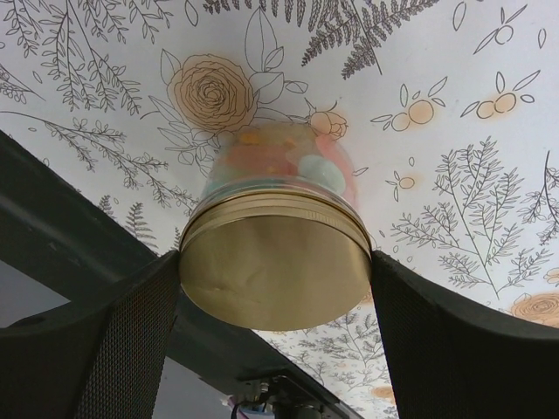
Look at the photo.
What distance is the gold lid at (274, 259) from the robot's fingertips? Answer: The fingertips are 1.6 cm from the gold lid at (274, 259).
